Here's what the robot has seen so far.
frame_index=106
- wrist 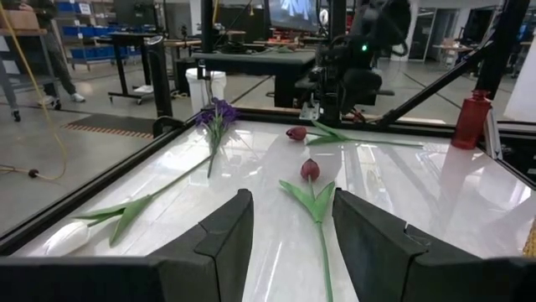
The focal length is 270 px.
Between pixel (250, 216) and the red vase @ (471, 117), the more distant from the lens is the red vase @ (471, 117).
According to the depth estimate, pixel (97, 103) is 393.4 cm from the camera.
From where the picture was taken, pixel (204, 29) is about 109.1 cm away.
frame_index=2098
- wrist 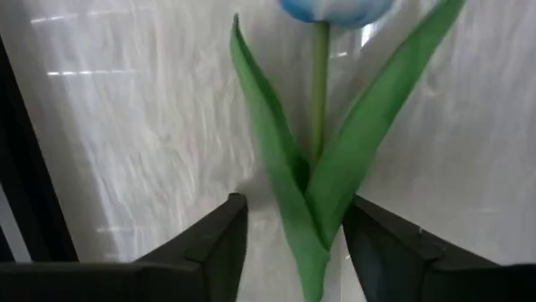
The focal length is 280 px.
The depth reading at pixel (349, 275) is 11.5 cm.
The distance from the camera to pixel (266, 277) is 11.6 cm.
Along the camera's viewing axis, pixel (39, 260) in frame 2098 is 10.5 cm out.
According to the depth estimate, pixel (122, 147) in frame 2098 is 9.9 cm from the camera.
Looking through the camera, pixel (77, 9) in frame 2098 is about 9.0 cm away.
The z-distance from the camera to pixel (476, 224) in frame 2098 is 10.4 cm.
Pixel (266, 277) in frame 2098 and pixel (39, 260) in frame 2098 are 8.6 cm apart.
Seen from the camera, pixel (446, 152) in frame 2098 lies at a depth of 9.8 cm.
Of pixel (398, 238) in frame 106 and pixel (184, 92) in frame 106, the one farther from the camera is pixel (184, 92) in frame 106.
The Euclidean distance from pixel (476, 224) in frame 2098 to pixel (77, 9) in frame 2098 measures 15.7 cm.
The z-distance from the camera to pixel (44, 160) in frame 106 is 234.0 cm.
